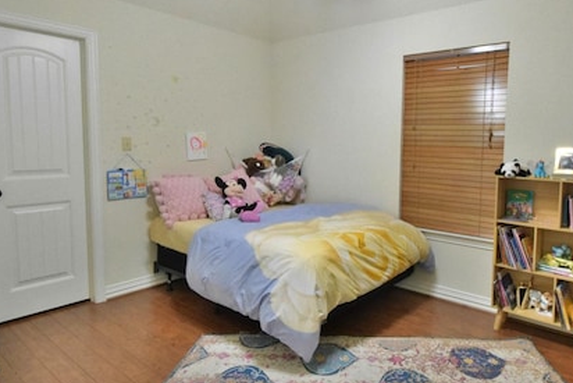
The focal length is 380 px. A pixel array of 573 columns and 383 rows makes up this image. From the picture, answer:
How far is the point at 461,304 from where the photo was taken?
2.91 metres

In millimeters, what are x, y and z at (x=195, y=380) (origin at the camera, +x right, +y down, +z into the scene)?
(-459, 1003, 2178)

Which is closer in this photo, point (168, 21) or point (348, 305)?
point (348, 305)

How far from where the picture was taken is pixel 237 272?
249cm

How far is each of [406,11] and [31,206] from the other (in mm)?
3207

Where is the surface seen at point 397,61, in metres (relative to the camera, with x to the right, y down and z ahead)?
(0.97, -1.12, 3.13)

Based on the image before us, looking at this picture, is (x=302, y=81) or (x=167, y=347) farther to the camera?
(x=302, y=81)

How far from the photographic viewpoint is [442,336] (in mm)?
2456

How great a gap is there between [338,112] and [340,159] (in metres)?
0.46

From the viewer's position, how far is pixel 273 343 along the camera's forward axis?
8.21 ft

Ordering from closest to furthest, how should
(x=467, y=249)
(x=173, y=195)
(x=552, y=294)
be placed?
(x=552, y=294) < (x=467, y=249) < (x=173, y=195)

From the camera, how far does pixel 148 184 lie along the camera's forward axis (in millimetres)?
3516

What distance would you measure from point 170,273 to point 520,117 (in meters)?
3.14

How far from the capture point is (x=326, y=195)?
3.86m

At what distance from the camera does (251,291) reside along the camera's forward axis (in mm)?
2352

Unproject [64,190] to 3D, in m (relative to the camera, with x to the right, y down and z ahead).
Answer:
(-1.63, -0.02, 3.19)

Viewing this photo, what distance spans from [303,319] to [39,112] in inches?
94.5

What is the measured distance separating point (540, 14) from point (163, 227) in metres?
3.29

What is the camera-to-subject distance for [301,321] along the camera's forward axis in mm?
2097

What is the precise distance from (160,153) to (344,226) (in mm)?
1814

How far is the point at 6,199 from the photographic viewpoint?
296 centimetres

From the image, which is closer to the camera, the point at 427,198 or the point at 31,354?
the point at 31,354

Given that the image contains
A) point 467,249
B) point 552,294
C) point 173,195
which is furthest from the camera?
point 173,195
